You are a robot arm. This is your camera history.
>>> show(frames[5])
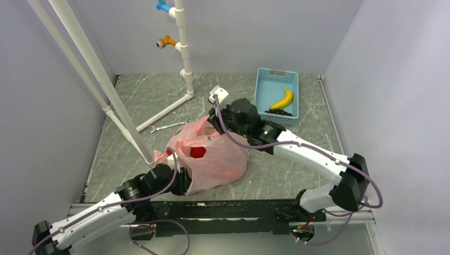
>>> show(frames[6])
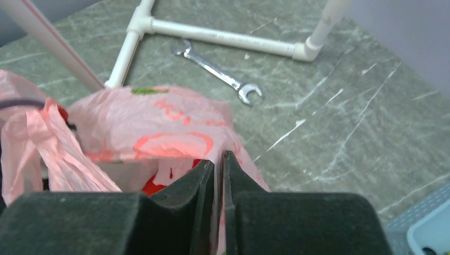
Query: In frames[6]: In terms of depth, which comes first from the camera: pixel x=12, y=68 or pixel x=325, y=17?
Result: Pixel x=325, y=17.
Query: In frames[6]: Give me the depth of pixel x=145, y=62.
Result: 47.4 cm.
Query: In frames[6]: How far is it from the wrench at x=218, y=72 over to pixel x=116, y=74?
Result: 19.3 cm.
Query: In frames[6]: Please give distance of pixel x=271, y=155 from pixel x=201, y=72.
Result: 21.7 cm.
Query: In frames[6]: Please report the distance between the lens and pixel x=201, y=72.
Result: 47.1 cm.
